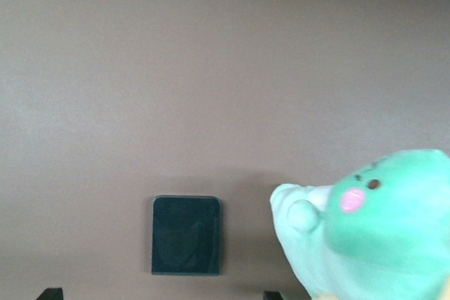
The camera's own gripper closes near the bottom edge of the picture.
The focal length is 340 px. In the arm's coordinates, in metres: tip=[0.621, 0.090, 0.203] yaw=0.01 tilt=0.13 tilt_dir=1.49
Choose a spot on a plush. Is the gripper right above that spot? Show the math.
Plush: at (374, 241)
Where the gripper would land: (174, 234)
Error right in the picture: about 0.127 m
Error up in the picture: about 0.018 m, after correcting for the viewing angle (in raw pixels, the point is below the landing spot)
Picture right, in the arm's axes = (cos(yaw), sin(yaw)) = (cos(0.01), sin(0.01)) = (1.000, 0.010)
Picture up, in the arm's axes = (-sin(yaw), cos(yaw)) = (-0.010, 1.000)
Move = error right * picture right + error up * picture up = 0.127 * (1.000, 0.010) + 0.018 * (-0.010, 1.000) = (0.127, 0.019) m
New position = tip + move = (0.621, 0.090) + (0.127, 0.019) = (0.748, 0.109) m
Distance to move = sqrt(0.127^2 + 0.019^2) = 0.128 m
Lined up (within 0.02 m)? 0.128 >= 0.02, so no
